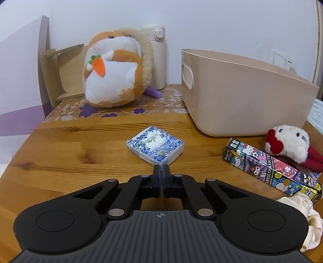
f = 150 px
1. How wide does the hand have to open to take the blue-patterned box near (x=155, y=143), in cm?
approximately 6.3 cm
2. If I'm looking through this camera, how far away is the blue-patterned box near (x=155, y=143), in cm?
approximately 19.0 cm
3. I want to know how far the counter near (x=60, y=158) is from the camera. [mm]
approximately 187 mm
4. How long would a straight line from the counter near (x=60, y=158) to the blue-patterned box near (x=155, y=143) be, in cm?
approximately 14.5 cm
